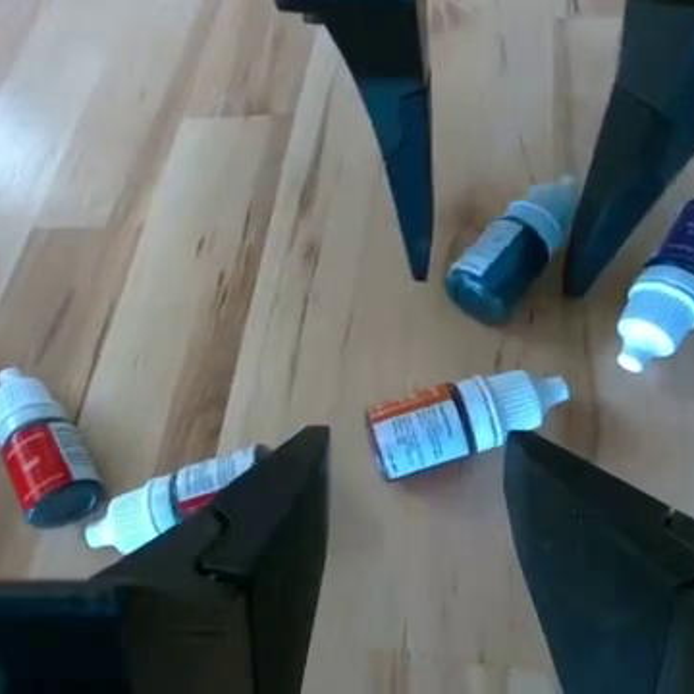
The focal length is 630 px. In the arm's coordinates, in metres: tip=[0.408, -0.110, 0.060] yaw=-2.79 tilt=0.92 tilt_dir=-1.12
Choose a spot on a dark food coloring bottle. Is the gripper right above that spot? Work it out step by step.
Dark food coloring bottle: pixel (679, 282)
Going straight down, the gripper lands at: (441, 536)
Offset right in the picture ≈ 0.062 m
Offset up in the picture ≈ 0.053 m
Picture right, in the arm's axes = (cos(yaw), sin(yaw)) = (cos(-2.79), sin(-2.79)) = (-0.939, -0.344)
Picture up, in the arm's axes = (-sin(yaw), cos(yaw)) = (0.344, -0.939)
Move = offset right × picture right + offset up × picture up = 0.062 × (-0.939, -0.344) + 0.053 × (0.344, -0.939) = (-0.040, -0.071) m
Target = tip + move = (0.408, -0.110) + (-0.040, -0.071) = (0.368, -0.181) m
Distance to move = √((-0.040)² + (-0.071)²) = 0.081 m
Lined up (within 0.02 m)? 0.081 ≥ 0.02, so no
